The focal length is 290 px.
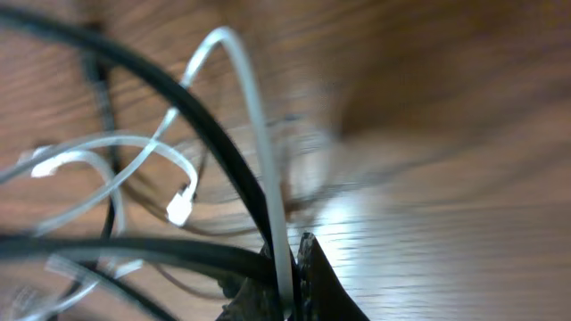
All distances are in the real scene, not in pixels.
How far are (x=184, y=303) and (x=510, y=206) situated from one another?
0.197m

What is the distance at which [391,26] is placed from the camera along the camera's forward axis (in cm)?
11.0

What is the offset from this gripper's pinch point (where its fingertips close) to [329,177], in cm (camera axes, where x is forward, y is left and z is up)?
(4.2, -2.2, 2.6)

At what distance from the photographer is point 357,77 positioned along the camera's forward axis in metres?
0.119

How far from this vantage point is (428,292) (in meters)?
0.140

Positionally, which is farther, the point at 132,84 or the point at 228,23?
the point at 132,84

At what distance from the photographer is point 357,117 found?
124 mm

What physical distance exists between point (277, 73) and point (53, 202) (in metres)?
0.193

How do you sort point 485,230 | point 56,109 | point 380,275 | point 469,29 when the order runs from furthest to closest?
point 56,109, point 380,275, point 485,230, point 469,29

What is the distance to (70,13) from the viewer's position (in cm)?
15.1

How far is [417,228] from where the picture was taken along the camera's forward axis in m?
0.132

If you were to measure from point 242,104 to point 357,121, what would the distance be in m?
0.054

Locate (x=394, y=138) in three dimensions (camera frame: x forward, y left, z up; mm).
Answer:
(122, -47, 9)

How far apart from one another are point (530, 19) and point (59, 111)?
235 millimetres

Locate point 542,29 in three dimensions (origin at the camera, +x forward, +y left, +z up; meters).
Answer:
(0.097, -0.087, 0.044)

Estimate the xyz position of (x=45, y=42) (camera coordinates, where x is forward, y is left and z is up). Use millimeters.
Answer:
(162, 134, 66)

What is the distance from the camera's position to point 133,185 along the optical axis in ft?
0.580

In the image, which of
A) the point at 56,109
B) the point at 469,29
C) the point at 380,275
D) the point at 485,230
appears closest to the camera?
the point at 469,29

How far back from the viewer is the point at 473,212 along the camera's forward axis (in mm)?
122

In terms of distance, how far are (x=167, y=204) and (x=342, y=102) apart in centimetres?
11.9

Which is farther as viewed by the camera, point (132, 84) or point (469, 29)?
point (132, 84)

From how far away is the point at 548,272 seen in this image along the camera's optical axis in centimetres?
12.1

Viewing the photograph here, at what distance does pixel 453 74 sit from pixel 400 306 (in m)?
0.114

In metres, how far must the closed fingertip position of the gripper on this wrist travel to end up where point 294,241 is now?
0.060

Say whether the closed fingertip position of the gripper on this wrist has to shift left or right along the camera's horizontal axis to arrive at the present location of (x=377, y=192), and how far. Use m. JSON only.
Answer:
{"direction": "right", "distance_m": 0.044}

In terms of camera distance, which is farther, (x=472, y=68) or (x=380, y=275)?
(x=380, y=275)

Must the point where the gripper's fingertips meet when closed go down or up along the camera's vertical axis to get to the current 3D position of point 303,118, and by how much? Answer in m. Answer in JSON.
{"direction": "up", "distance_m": 0.053}
